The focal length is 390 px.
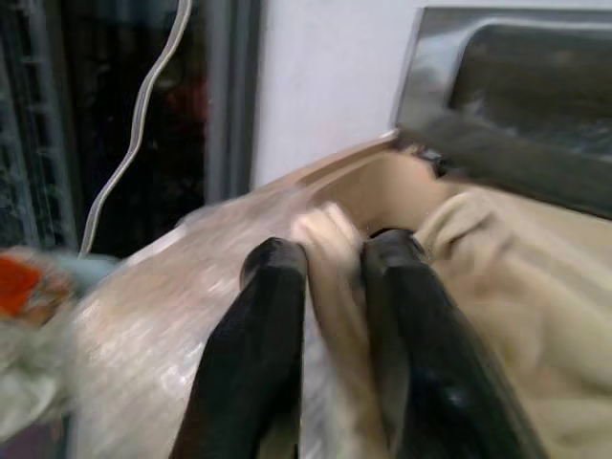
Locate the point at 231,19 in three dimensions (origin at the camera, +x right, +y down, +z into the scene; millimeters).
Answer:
(-125, -351, 655)

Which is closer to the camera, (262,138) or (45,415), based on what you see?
(45,415)

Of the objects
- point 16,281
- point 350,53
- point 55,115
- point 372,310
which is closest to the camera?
point 372,310

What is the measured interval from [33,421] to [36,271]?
0.221 m

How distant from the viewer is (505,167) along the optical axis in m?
0.411

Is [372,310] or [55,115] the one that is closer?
[372,310]

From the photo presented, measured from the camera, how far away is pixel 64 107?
115.9 cm

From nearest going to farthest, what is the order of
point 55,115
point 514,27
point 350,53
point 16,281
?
point 514,27 → point 16,281 → point 350,53 → point 55,115

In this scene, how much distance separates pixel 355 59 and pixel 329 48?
2.03 inches

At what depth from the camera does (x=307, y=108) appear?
2.288 ft

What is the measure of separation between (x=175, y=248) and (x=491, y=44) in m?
0.377

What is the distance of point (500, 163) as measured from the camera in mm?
412

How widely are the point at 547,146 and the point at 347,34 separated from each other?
0.365m

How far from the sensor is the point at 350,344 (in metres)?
0.087

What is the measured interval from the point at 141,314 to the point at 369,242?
170 millimetres

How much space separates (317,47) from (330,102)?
0.093 m

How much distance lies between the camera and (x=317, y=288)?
0.298ft

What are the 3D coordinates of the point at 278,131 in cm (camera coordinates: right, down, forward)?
(-5.2, -18.3, 75.0)

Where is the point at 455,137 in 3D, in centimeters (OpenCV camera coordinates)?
(16.9, -10.0, 43.5)

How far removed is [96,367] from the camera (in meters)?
0.207

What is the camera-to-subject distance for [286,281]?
0.237 ft

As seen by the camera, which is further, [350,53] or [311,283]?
[350,53]

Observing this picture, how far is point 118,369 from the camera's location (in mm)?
199
